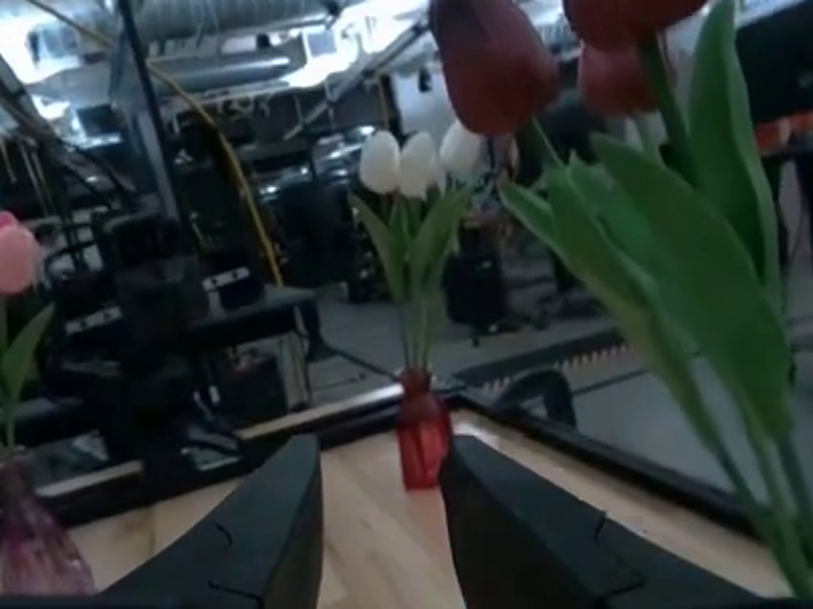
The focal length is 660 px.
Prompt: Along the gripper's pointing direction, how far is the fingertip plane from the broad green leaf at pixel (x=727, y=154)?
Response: 3.0 in

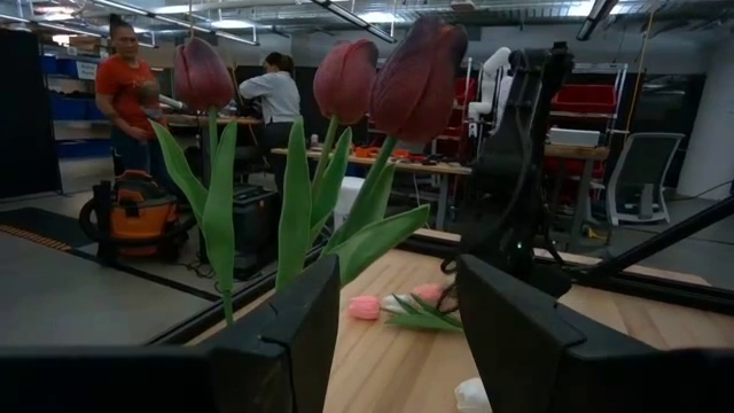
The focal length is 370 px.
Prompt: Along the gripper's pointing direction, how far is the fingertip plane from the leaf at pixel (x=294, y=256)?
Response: 3.1 in

